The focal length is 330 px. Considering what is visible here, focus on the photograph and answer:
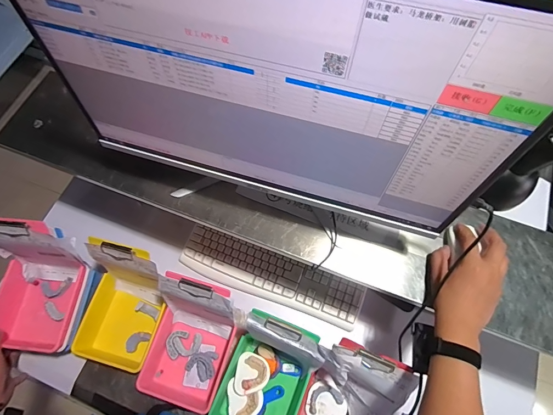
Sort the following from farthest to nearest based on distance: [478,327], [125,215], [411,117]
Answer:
[125,215] → [478,327] → [411,117]

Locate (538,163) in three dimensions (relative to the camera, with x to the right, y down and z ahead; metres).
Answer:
(0.441, -0.073, 0.562)

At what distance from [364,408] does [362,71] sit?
23.27 inches

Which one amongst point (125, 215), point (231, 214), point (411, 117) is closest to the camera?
point (411, 117)

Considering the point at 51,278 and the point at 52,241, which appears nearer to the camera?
the point at 52,241

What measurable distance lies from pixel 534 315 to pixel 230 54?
57.8 cm

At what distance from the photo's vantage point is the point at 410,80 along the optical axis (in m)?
0.289

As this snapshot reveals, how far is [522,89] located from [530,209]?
0.722 m

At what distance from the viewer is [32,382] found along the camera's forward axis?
1.316 m

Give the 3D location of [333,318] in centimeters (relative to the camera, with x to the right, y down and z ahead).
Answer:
(12.4, 23.9, 71.8)

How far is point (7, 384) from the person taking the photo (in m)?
0.590

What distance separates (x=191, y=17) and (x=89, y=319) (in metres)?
0.669

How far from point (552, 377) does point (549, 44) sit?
175.8cm

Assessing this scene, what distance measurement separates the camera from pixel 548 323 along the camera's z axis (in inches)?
20.03

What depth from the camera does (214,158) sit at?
0.482m

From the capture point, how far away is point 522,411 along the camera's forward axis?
26.13 inches

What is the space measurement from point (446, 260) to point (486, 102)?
0.296 m

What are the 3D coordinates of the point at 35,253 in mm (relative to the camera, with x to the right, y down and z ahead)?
(-468, 89, 643)

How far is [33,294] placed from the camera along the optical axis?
0.707 m

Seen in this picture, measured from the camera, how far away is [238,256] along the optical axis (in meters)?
0.761

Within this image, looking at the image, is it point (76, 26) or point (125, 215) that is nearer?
point (76, 26)

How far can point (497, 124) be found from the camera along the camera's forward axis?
30.0cm

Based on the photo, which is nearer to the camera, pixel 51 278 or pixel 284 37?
pixel 284 37
